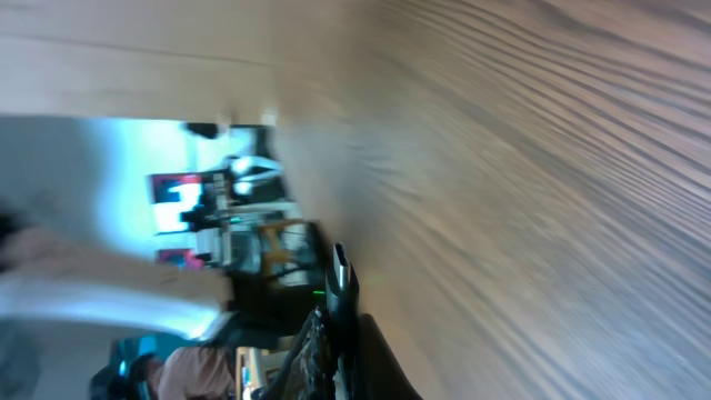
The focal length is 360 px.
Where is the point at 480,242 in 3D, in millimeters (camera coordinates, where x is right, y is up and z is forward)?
(84, -29, 235)

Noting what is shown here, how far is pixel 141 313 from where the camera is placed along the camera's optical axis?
347mm

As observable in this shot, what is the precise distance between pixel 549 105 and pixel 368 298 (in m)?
0.283

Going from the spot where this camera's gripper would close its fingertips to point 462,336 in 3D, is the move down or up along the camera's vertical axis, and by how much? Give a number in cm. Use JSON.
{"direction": "down", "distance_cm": 6.4}

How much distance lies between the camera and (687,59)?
13.1 cm

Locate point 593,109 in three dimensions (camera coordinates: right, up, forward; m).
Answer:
(0.110, 0.041, 0.163)

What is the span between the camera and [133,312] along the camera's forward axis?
34.3cm

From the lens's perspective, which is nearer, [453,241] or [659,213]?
[659,213]

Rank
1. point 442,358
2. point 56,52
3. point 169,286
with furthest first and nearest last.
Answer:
1. point 56,52
2. point 169,286
3. point 442,358

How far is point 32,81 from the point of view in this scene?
687mm

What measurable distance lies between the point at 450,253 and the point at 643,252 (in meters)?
0.127

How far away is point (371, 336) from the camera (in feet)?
0.252

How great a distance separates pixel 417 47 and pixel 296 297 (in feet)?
1.010

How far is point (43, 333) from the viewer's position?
362.5cm

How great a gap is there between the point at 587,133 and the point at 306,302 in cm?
35.6

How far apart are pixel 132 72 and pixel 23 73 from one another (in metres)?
0.181

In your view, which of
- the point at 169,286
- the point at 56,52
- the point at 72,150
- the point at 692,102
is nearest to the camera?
the point at 692,102

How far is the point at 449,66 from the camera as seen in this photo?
25.1 centimetres

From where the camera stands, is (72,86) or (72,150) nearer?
(72,86)

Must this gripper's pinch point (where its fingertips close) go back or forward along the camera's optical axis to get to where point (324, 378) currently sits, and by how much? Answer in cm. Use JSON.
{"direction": "back", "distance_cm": 3.3}

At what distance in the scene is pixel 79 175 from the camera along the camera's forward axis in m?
3.236

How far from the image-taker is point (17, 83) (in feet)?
2.233

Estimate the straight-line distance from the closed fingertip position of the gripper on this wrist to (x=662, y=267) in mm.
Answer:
133

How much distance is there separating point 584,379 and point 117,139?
3.929m

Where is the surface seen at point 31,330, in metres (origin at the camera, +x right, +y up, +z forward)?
(-3.227, -1.328, 3.595)

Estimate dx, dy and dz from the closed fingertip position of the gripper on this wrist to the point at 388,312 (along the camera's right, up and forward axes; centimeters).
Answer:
(3.6, -8.0, 26.7)

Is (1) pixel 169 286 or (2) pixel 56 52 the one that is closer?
(1) pixel 169 286
